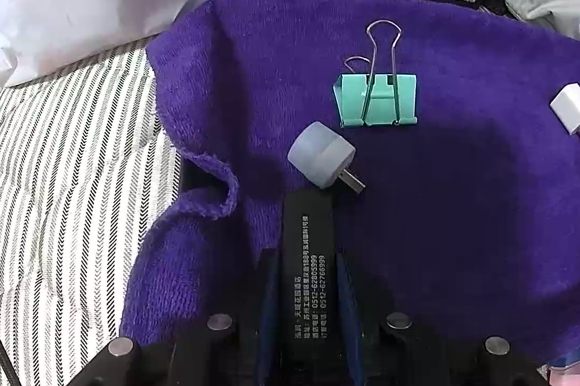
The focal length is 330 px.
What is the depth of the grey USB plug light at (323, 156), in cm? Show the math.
Physical span ~ 3.6 cm
Endpoints: (298, 136), (363, 189)
Apparent span = sqrt((363 - 298)**2 + (189 - 136)**2) = 84 px
Distance = focal length * physical span / apparent span = 330 * 3.6 / 84 = 14.1 cm
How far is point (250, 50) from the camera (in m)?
0.17
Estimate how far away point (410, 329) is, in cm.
7.4
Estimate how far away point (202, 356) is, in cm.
6.4
